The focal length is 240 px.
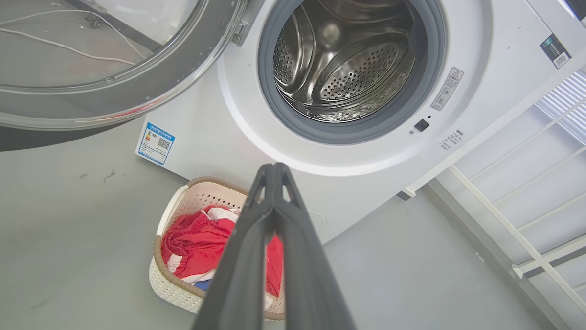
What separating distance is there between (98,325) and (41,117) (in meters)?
0.386

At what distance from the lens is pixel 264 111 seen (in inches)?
20.16

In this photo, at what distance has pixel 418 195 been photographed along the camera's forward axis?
61.95 inches

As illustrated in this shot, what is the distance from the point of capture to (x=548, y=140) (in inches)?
55.43

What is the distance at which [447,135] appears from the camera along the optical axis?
1.629 feet

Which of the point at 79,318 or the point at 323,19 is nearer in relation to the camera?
the point at 79,318

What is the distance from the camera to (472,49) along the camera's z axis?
0.407m

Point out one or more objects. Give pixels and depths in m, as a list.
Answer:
- white metal rack (535,181): 1.469 m

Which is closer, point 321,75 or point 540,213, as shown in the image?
point 321,75

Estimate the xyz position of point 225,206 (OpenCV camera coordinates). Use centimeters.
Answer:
(-16.3, 9.9, 57.0)

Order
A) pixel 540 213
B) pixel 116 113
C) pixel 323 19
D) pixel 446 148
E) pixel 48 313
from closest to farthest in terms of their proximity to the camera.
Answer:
pixel 116 113 → pixel 48 313 → pixel 446 148 → pixel 323 19 → pixel 540 213

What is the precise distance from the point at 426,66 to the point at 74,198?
29.70 inches

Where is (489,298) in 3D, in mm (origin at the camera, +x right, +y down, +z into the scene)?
(983, 670, 1202)

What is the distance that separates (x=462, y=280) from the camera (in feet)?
3.827

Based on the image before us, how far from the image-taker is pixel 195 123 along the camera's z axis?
519mm

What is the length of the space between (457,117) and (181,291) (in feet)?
1.940

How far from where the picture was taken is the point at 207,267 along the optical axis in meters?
0.455

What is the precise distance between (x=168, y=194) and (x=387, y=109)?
22.29 inches
